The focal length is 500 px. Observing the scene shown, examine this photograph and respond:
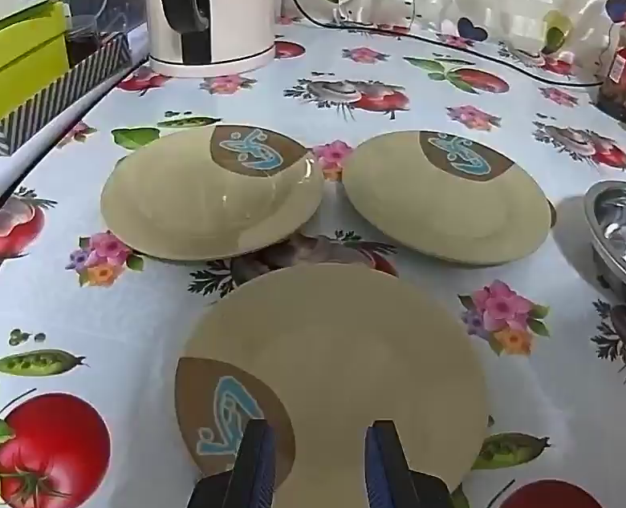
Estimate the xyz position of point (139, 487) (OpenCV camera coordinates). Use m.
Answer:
(-0.078, 0.102, 0.191)

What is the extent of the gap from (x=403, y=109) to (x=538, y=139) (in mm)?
134

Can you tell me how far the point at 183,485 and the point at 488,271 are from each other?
218 millimetres

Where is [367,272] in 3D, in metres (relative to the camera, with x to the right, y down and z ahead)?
(0.030, 0.010, 0.272)

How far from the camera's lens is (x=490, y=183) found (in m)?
0.35

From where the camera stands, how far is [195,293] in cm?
27.4

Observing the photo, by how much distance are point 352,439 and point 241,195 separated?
0.595 feet

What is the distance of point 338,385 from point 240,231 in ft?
0.38

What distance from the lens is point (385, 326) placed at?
0.25 m

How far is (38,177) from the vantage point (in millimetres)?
346

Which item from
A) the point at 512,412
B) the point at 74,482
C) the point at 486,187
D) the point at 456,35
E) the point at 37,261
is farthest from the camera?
the point at 456,35

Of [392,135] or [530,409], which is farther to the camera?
[392,135]

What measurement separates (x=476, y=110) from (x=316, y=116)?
168mm

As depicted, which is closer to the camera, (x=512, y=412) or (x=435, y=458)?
(x=435, y=458)

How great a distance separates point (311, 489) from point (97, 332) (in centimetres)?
14.5

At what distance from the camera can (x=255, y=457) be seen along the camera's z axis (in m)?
0.09

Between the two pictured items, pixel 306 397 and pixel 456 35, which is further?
pixel 456 35

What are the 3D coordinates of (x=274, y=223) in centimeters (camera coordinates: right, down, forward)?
(-2.3, -1.9, 30.0)

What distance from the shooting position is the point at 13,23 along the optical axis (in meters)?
0.38

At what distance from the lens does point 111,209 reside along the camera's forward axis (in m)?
0.30

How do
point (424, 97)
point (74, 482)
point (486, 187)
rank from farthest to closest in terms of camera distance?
point (424, 97), point (486, 187), point (74, 482)

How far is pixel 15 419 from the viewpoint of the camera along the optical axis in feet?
0.68

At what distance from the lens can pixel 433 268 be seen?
0.30 m
